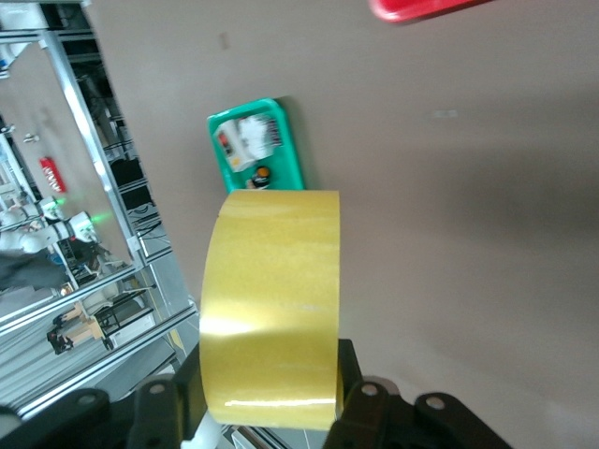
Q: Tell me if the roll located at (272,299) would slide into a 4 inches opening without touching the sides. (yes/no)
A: yes
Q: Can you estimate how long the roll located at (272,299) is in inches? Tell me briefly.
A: Maybe 3.8 inches.
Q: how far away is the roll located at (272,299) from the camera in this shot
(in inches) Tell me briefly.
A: Close to 5.4 inches.
